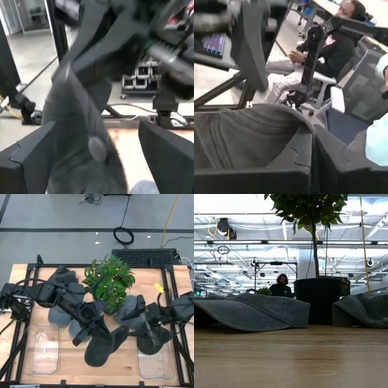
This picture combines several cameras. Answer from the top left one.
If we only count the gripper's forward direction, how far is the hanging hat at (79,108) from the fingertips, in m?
About 0.021m
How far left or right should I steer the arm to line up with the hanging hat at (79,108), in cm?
Left by 1.1cm
